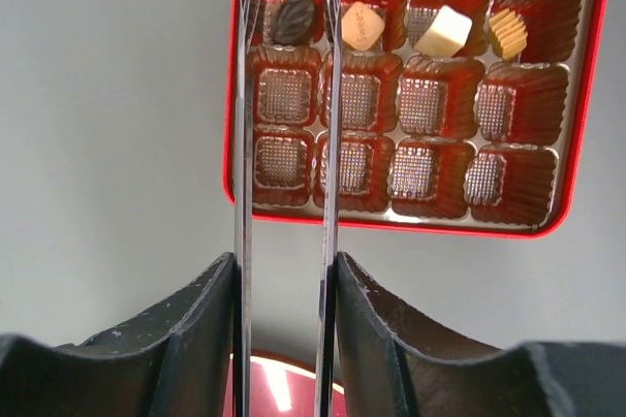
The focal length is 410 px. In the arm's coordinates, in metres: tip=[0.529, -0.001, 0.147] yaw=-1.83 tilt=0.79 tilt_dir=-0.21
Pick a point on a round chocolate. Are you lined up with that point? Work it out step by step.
Round chocolate: pixel (293, 22)
Going straight down, the gripper lands at: (296, 220)
Error right in the picture: about -0.001 m
Error up in the picture: about 0.122 m
Picture right, in the arm's axes = (cos(yaw), sin(yaw)) = (cos(-1.83), sin(-1.83)) = (-0.256, -0.967)
Picture up, in the arm's axes = (-sin(yaw), cos(yaw)) = (0.967, -0.256)
Move = error right * picture right + error up * picture up = -0.001 * (-0.256, -0.967) + 0.122 * (0.967, -0.256) = (0.118, -0.030) m
Goal = tip + move = (0.529, -0.001) + (0.118, -0.030) = (0.647, -0.031) m
Distance to move = sqrt(0.118^2 + (-0.030)^2) = 0.122 m
Lined up (within 0.02 m)? 0.122 >= 0.02, so no
